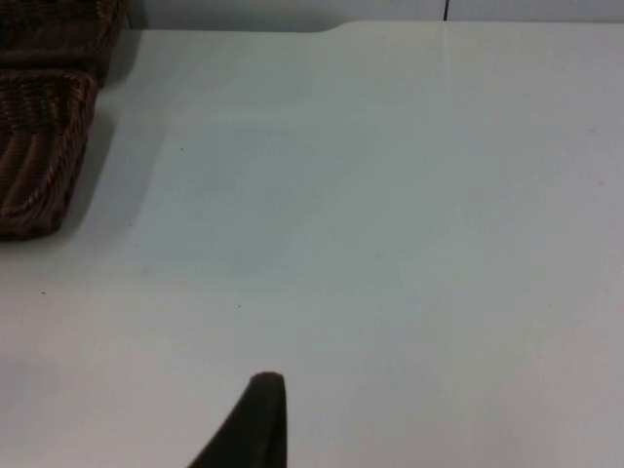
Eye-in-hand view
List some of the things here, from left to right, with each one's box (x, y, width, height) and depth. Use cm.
- brown wicker basket: [0, 70, 98, 170], 58.6 cm
- brown wicker basket: [0, 0, 127, 85], 70.2 cm

